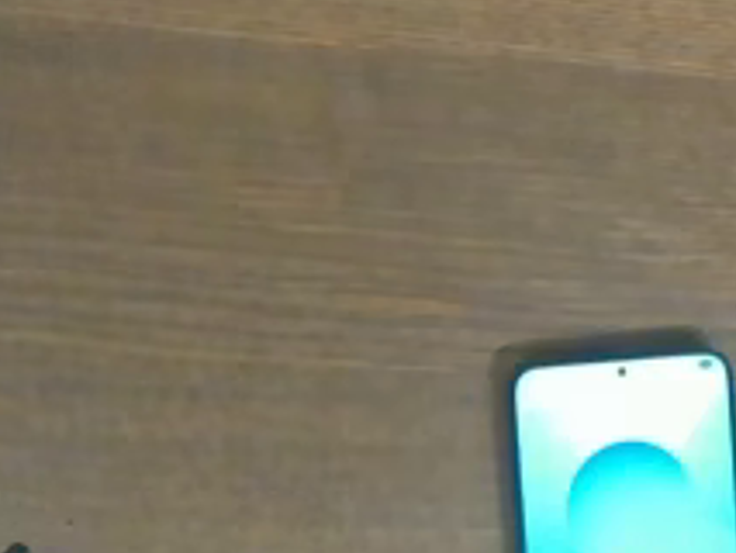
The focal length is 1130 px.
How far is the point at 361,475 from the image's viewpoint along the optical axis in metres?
0.373

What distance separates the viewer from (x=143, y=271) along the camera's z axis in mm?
375

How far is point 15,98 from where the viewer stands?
14.81 inches

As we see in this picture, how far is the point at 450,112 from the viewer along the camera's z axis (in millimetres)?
377

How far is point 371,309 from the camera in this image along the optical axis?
14.76 inches

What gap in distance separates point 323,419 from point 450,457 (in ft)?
0.142

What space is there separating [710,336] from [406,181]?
0.383ft

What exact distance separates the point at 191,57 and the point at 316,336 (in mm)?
99

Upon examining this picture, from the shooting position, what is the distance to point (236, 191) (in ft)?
1.232

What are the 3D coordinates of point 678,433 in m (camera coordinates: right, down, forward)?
(0.103, 0.052, 0.363)

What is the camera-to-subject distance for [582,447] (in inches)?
14.28

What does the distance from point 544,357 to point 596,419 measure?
0.028m

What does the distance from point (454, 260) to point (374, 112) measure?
0.183 feet

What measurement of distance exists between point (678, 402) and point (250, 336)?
0.463 ft

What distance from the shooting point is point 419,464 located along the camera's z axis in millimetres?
373

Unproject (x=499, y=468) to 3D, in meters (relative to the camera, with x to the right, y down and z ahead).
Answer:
(0.044, 0.063, 0.373)

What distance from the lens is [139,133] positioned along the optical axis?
1.234 feet

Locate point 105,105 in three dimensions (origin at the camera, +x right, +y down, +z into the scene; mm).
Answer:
(-81, -55, 376)
